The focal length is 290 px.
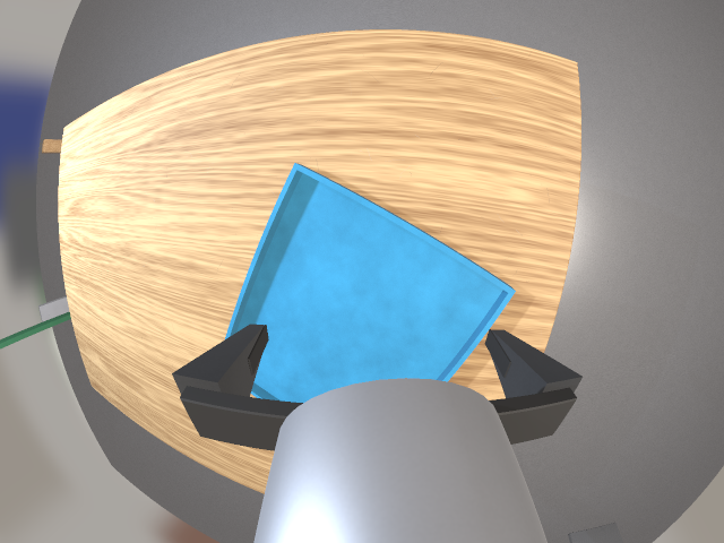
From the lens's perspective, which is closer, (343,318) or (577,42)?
(343,318)

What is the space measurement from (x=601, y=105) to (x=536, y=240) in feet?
3.85

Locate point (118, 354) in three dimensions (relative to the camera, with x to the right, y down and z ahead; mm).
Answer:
(-549, 187, 461)

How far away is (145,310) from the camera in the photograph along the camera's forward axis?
397 mm

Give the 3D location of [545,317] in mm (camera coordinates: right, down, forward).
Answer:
(200, 50, 265)

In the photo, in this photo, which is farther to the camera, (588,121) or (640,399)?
(640,399)

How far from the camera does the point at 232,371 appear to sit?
0.08 meters

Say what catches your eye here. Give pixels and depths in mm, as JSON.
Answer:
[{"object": "tray", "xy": [358, 295], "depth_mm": 302}]

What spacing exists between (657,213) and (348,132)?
144.8 centimetres

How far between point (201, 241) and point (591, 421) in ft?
5.94

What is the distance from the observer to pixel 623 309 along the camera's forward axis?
908 mm

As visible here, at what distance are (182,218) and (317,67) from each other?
26.2 cm

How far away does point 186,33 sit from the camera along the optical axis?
3.444ft

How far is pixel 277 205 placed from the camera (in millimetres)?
282

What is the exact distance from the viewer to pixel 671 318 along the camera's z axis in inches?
32.84

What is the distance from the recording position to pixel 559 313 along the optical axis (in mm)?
989

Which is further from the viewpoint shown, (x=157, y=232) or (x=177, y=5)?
(x=177, y=5)

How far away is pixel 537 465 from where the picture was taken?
45.49 inches
